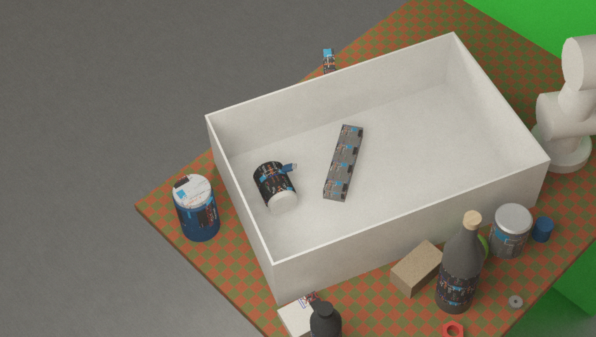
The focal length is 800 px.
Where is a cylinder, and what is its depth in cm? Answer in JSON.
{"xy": [542, 229], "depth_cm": 165.7}
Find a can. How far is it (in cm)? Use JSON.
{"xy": [509, 231], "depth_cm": 158.9}
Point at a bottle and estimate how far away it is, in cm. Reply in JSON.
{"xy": [325, 321], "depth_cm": 145.1}
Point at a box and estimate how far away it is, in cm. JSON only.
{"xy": [299, 315], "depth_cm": 159.1}
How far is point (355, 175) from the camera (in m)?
1.81
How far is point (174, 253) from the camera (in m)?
2.79
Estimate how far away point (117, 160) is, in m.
3.04
